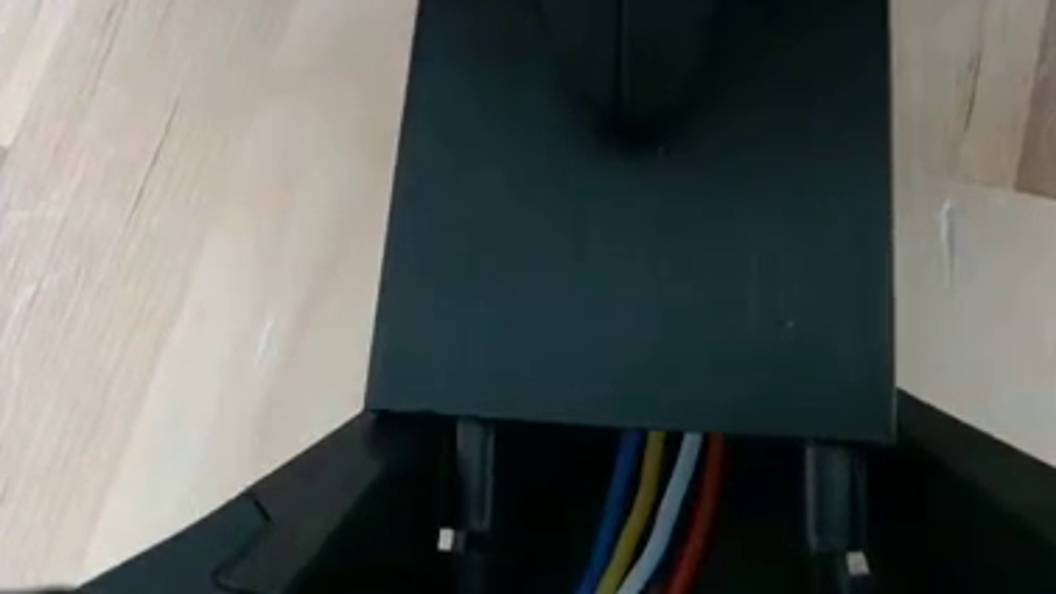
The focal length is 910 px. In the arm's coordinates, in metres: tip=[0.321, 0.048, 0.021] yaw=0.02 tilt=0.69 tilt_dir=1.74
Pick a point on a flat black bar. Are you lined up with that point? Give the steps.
Flat black bar: at (637, 264)
Going straight down, the gripper lands at: (660, 430)
Offset right in the picture ≈ -0.002 m
Offset up in the picture ≈ 0.011 m
Picture right, in the arm's axes = (cos(yaw), sin(yaw)) = (cos(0.02), sin(0.02)) = (1.000, 0.020)
Picture up, in the arm's axes = (-sin(yaw), cos(yaw)) = (-0.020, 1.000)
Move = offset right · picture right + offset up · picture up = -0.002 · (1.000, 0.020) + 0.011 · (-0.020, 1.000) = (-0.002, 0.011) m
Goal = tip + move = (0.321, 0.048) + (-0.002, 0.011) = (0.319, 0.059) m
Length of the move = √((-0.002)² + 0.011²) = 0.011 m
Lined up (within 0.02 m)? 0.011 < 0.02, so yes
